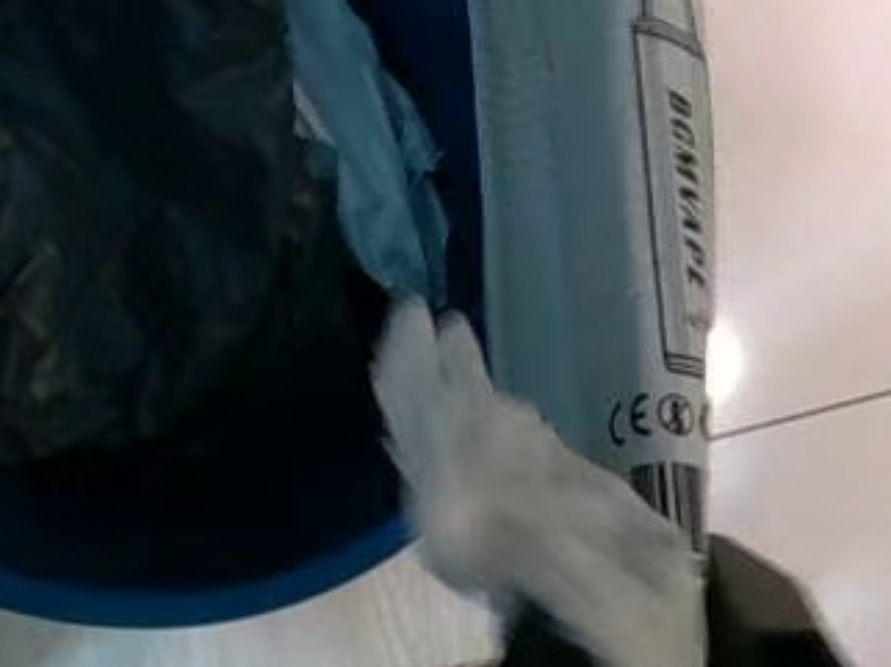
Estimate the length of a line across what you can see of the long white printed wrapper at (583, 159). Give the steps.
True size: about 2.5 cm
Edges: (484, 166), (710, 152)
Apparent size = sqrt((710 - 484)^2 + (166 - 152)^2) = 226 px
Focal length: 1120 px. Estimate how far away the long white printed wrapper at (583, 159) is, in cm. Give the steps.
Depth = focal length * true size / apparent size = 1120 * 2.5 / 226 = 12.4 cm
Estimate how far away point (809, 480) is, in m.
0.817
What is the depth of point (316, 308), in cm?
48.6
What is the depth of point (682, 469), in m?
0.109
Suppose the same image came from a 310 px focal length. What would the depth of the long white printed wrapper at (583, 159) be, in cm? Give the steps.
Depth = focal length * true size / apparent size = 310 * 2.5 / 226 = 3.4 cm
